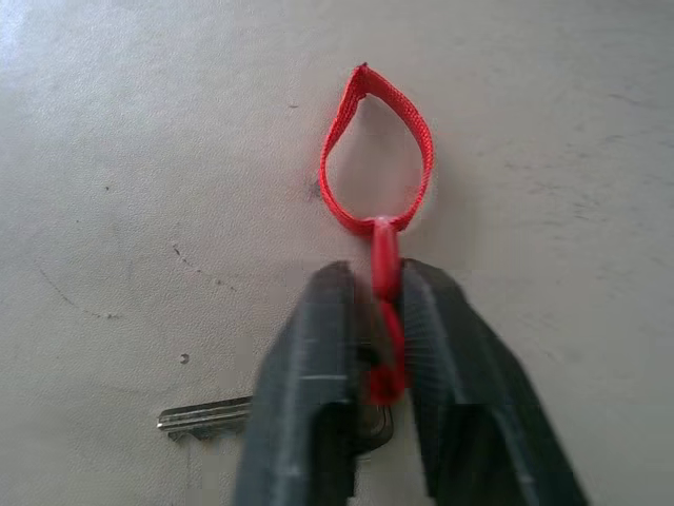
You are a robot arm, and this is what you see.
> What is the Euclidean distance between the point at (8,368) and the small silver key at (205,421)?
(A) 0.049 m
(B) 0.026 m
A
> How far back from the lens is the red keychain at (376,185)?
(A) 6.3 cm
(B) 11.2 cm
B
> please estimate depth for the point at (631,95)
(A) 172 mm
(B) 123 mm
B
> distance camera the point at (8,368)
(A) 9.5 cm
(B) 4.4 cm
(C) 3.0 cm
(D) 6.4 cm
A
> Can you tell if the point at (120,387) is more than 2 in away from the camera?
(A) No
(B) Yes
B
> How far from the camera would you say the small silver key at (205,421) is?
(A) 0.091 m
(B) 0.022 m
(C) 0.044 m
A
